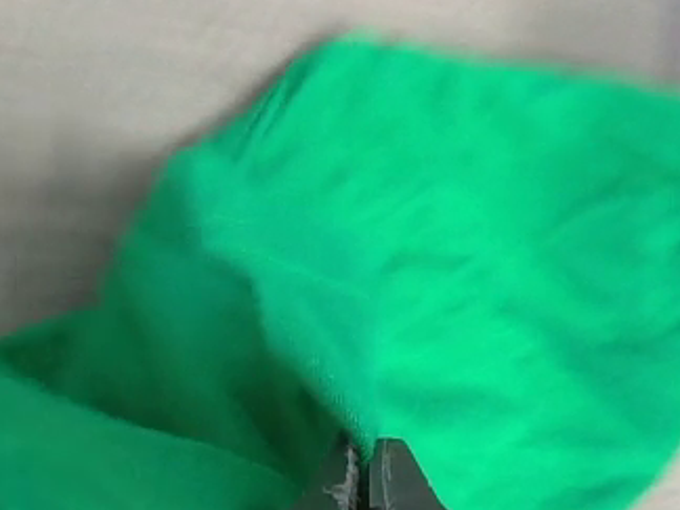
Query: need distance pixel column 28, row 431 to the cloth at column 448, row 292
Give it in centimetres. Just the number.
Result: 19.3
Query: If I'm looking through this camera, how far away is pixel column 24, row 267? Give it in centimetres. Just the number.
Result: 26.3
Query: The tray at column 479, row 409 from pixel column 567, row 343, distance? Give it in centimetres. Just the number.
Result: tray not visible
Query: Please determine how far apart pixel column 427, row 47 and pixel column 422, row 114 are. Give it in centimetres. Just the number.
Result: 2.9
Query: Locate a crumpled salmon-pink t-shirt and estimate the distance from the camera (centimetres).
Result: can't see any crumpled salmon-pink t-shirt
